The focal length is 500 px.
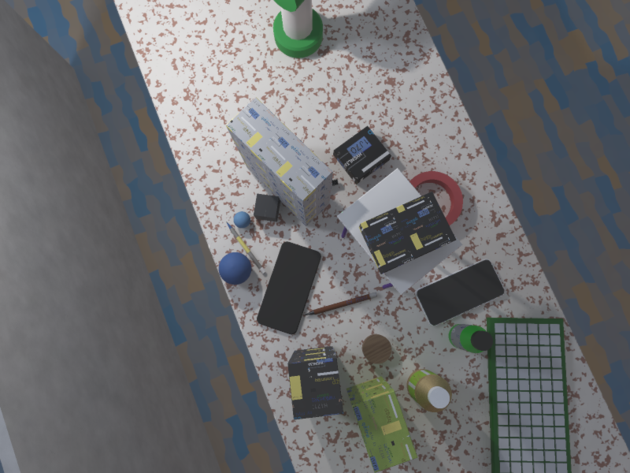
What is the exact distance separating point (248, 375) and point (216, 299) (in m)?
0.251

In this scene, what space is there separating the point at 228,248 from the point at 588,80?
1407mm

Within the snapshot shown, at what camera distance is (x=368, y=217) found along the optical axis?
28.28 inches

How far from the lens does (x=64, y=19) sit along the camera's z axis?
168.6 cm

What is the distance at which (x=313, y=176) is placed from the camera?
691 millimetres

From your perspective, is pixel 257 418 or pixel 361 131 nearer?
pixel 361 131

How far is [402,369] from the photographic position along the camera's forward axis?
0.866m

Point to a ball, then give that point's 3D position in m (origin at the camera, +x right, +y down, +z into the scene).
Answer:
(235,268), at (-0.134, 0.054, 0.835)

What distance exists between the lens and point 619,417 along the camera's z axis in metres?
1.496

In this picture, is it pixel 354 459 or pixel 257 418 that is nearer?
pixel 354 459

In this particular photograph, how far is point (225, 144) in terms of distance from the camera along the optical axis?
0.924m

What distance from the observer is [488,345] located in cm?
75.4

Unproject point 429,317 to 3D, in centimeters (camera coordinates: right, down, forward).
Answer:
(20.0, 14.1, 87.0)

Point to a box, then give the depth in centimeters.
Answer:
(314, 383), 66.7 centimeters

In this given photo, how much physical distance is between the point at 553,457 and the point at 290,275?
0.534m

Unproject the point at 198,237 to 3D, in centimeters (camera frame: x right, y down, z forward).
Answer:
(-36.9, 0.4, 157.9)

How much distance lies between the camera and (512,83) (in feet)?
5.399

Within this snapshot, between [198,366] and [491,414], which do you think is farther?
[198,366]

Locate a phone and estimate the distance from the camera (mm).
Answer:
[289,288], 878 mm

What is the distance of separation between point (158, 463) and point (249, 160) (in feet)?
2.362

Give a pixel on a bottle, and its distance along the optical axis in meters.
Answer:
(429, 390), 0.757 meters
